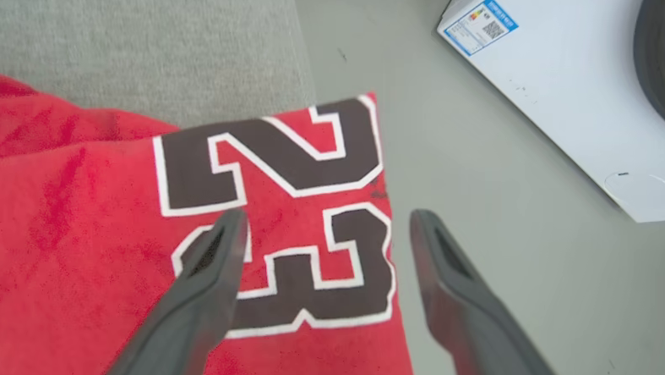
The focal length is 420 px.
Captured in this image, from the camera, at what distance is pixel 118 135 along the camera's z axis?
16.3cm

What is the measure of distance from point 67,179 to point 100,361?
0.069 m

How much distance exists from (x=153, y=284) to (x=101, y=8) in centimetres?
12.3

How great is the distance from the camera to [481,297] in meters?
0.077

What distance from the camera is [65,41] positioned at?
166 mm

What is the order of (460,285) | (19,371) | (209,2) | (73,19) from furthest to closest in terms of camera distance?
(209,2) → (73,19) → (19,371) → (460,285)

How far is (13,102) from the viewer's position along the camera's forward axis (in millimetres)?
149

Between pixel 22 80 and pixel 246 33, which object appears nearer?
pixel 22 80

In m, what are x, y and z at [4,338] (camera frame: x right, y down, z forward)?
(-0.115, 0.053, 0.136)

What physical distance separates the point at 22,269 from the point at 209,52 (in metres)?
0.123

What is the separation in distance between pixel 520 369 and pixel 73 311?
15.0 centimetres

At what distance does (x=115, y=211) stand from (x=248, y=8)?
12.9 centimetres

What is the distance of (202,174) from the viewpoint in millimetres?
155

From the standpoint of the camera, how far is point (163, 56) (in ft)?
0.614

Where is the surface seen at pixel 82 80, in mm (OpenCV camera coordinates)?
(-103, -44, 166)

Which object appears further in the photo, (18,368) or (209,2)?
(209,2)

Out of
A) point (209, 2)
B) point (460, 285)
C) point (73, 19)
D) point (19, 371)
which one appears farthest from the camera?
point (209, 2)

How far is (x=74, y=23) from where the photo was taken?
17.0 cm

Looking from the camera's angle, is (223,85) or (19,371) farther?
(223,85)

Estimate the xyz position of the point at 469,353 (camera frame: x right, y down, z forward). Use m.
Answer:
(0.024, 0.029, 0.071)

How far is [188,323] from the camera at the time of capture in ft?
0.244

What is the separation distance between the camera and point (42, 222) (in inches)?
5.71

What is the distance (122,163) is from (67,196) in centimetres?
2.3
